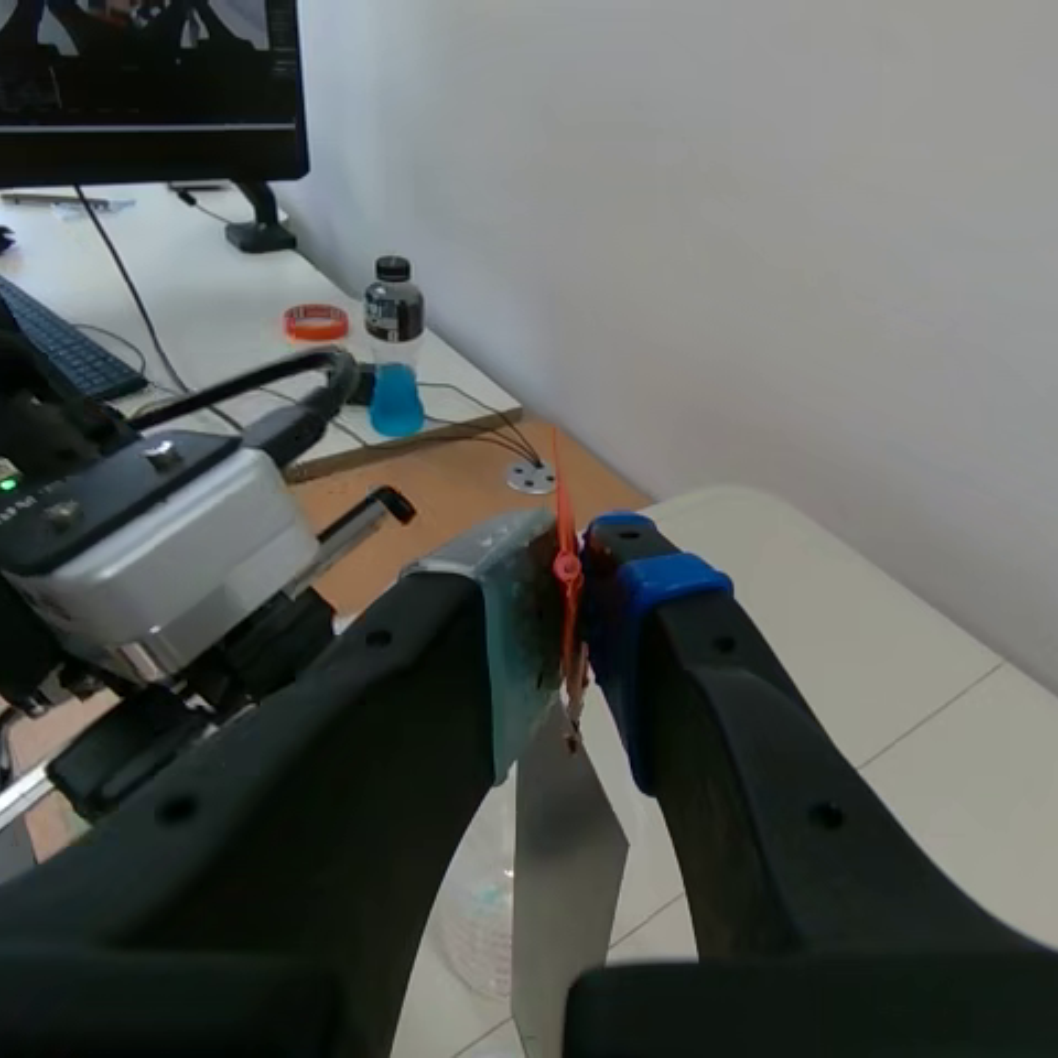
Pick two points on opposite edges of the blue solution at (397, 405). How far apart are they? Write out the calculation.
True span ≈ 9.5 cm
Edges: (397, 364), (397, 437)
Apparent span = 437 − 364 = 73 px
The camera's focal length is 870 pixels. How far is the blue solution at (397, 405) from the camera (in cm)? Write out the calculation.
Depth = focal length × true span ÷ apparent span = 870 × 9.5 ÷ 73 = 113.2 cm
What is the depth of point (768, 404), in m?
0.901
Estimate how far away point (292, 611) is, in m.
0.218
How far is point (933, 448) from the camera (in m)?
0.762
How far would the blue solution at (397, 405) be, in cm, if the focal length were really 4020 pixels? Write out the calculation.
Depth = focal length × true span ÷ apparent span = 4020 × 9.5 ÷ 73 = 523.2 cm
